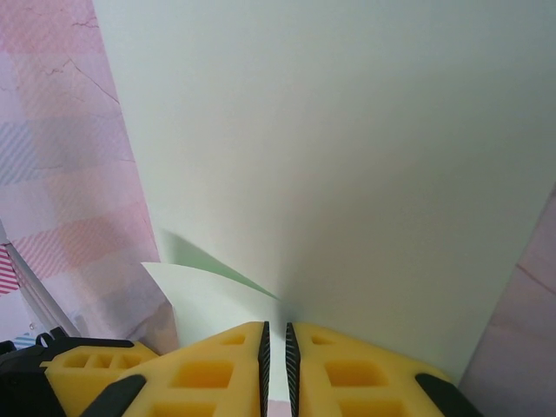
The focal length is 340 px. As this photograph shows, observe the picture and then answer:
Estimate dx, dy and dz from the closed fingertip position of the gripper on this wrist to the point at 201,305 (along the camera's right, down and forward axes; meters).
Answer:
(-0.027, -0.002, 0.027)

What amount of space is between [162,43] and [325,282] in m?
0.077

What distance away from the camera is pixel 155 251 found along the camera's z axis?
0.459ft

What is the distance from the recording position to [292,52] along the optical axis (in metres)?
0.067

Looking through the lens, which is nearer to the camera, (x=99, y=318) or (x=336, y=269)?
(x=336, y=269)

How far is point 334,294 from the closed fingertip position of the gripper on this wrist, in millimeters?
25

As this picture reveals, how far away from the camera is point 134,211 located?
142mm

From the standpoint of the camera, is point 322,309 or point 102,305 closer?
point 322,309

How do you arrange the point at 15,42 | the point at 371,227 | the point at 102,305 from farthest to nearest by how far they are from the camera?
the point at 102,305
the point at 15,42
the point at 371,227

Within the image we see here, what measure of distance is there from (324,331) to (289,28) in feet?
0.220

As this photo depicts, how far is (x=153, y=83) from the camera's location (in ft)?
0.333

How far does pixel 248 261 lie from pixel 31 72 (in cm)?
16.9

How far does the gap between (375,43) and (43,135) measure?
0.207 metres

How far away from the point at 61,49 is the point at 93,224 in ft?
0.285

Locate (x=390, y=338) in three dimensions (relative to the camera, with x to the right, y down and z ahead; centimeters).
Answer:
(2.5, 2.7, 7.2)

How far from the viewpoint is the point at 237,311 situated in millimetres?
107

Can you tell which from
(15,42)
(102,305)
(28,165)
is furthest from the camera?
(28,165)

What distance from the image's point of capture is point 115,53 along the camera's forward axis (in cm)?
11.3

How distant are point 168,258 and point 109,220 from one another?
0.182 feet

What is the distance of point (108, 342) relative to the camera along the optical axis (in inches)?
6.97

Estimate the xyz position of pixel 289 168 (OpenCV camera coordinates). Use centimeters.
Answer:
(0.4, -0.9, 7.6)

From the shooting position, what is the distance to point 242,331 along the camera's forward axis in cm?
8.2

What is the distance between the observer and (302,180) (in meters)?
0.074

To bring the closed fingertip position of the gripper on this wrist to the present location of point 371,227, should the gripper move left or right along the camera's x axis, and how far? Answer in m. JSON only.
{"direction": "right", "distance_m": 0.017}

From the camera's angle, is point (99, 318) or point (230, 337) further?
point (99, 318)

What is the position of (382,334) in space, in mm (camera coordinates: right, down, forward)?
(23, 27, 73)

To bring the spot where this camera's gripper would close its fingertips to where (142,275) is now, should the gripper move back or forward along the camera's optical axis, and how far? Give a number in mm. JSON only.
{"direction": "forward", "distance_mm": 66}
